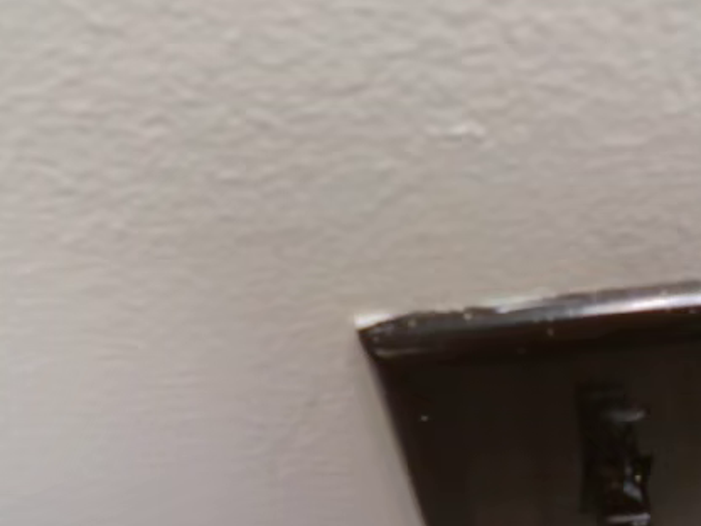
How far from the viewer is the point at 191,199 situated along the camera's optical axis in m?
0.112

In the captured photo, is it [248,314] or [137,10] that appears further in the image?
[248,314]

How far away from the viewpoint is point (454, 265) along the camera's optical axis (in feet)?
0.394

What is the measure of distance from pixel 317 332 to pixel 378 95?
0.135 ft

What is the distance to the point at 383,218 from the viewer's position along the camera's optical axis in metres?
0.114

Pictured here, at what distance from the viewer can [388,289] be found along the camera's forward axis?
0.123 metres

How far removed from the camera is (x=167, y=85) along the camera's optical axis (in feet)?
0.326

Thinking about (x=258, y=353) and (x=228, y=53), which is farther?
(x=258, y=353)

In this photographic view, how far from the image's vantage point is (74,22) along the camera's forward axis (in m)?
0.094

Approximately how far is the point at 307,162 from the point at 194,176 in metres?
0.012

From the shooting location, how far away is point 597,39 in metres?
0.095

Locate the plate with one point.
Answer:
[489, 454]

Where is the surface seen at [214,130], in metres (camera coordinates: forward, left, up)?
(0.104, 0.014, 0.014)

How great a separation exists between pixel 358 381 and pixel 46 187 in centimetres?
5.2

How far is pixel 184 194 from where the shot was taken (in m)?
0.111

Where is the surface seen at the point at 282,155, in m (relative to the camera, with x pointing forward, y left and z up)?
(0.106, 0.007, 0.011)

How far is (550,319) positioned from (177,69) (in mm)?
54
